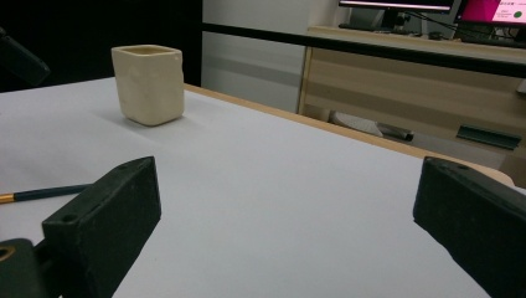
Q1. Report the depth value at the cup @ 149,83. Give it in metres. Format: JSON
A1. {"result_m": 0.38}

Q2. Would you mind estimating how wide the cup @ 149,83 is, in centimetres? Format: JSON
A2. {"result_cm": 10}

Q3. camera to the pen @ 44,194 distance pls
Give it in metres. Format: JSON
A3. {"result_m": 0.25}

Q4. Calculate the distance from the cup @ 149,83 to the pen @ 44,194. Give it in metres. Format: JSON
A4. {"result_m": 0.19}

